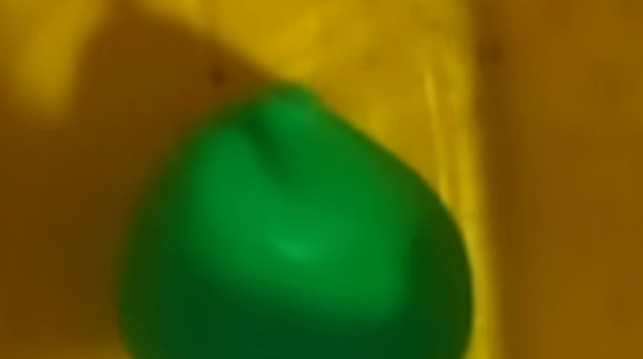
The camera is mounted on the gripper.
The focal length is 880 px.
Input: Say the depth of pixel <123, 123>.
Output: 18.7 centimetres
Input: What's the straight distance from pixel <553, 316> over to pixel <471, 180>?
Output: 3.7 centimetres
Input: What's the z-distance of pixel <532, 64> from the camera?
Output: 18.7 centimetres
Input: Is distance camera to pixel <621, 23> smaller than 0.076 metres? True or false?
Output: false
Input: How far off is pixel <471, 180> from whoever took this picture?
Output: 20.1 centimetres
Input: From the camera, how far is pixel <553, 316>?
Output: 19.8 centimetres
